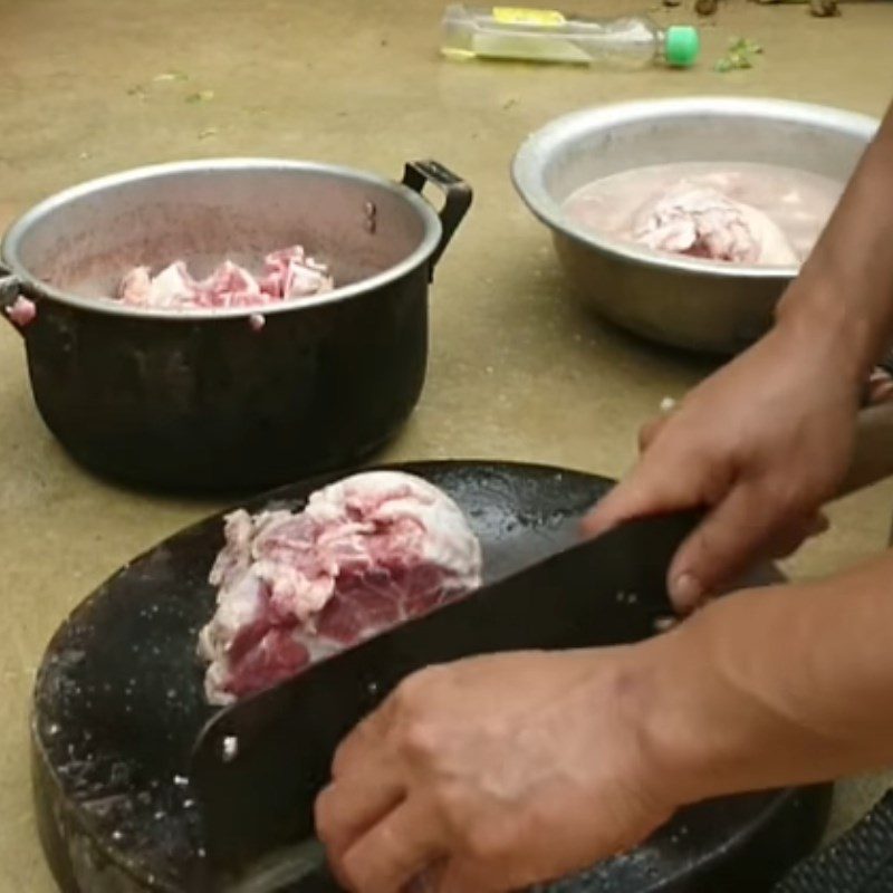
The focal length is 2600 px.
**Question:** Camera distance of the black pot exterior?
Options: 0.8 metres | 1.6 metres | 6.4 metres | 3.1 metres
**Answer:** 1.6 metres

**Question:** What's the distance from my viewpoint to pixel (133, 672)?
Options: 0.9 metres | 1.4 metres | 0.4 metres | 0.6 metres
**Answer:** 1.4 metres

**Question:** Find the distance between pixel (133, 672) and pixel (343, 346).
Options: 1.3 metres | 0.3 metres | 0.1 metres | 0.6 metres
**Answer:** 0.3 metres

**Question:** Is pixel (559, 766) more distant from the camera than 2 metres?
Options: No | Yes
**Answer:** No

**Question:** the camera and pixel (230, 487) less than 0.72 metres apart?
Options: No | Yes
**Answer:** No

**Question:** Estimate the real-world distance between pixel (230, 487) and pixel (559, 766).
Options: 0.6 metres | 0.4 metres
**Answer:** 0.6 metres

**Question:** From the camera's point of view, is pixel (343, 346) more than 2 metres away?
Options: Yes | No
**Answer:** No

